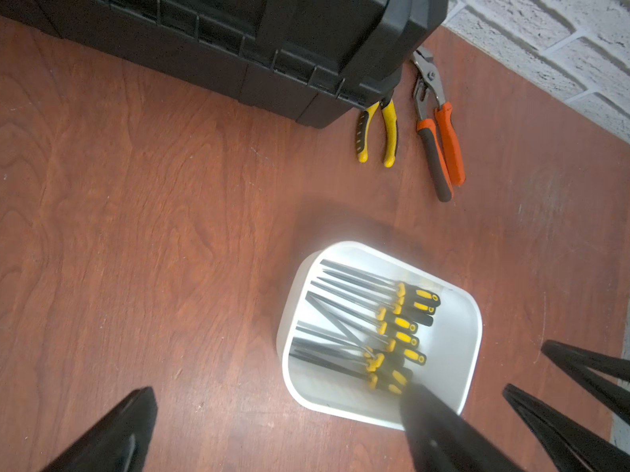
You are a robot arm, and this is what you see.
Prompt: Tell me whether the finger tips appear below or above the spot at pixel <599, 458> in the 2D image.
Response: Above

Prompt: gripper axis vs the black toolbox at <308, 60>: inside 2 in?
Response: No

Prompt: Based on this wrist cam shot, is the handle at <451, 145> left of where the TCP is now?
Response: No

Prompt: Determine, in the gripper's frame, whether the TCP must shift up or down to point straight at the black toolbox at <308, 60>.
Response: Up

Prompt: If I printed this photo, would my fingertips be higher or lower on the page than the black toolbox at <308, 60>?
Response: Lower

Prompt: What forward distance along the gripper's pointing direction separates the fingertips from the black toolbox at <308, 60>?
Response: 18.6 cm

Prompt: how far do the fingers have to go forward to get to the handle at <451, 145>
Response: 33.8 cm

